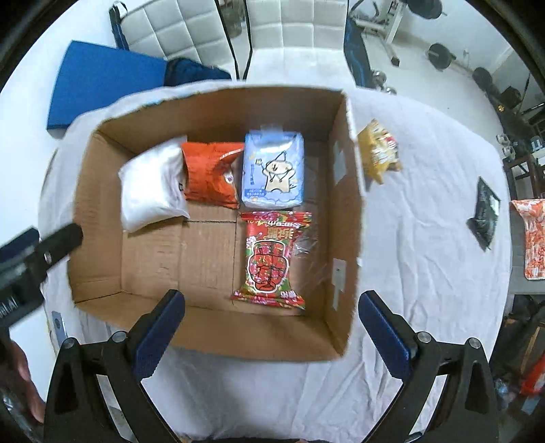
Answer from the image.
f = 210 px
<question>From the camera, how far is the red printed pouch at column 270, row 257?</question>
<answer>22.8 cm</answer>
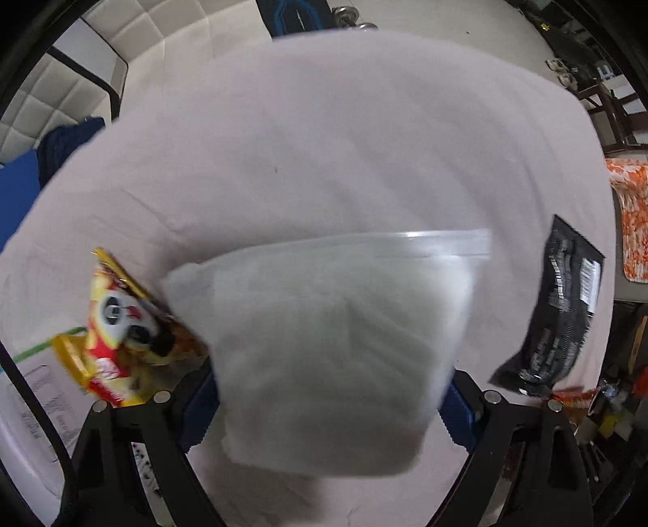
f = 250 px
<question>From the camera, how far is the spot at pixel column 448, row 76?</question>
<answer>10.1 cm</answer>
